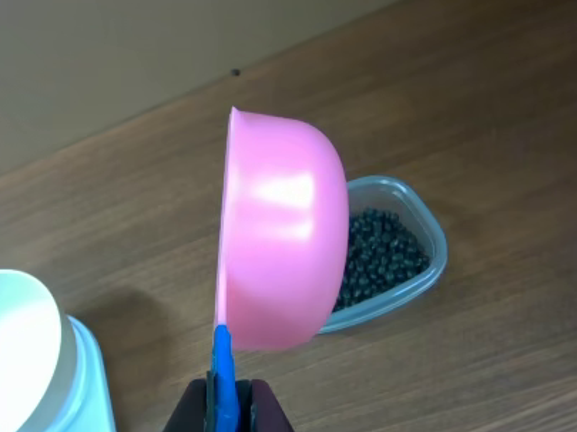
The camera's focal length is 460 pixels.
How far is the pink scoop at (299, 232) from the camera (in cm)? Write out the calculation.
Actual span ≈ 3.1 cm
Edge pixels: (220, 227), (347, 236)
Span in pixels = √((347 - 220)² + (236 - 227)²) = 127 px
Distance from the camera = focal length × actual span / span in pixels = 460 × 3.1 / 127 = 11.2 cm
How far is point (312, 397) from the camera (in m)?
0.408
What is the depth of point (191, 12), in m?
0.558
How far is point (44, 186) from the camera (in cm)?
62.4
